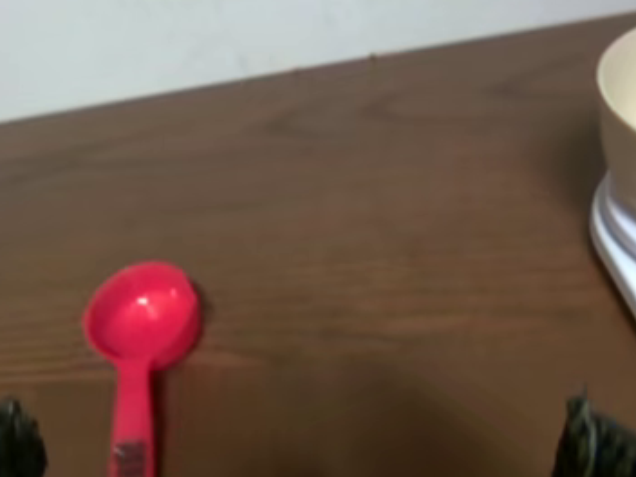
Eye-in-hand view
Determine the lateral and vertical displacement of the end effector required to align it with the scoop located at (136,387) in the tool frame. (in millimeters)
left 87mm / down 136mm
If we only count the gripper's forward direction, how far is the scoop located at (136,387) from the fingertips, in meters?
approx. 0.171m
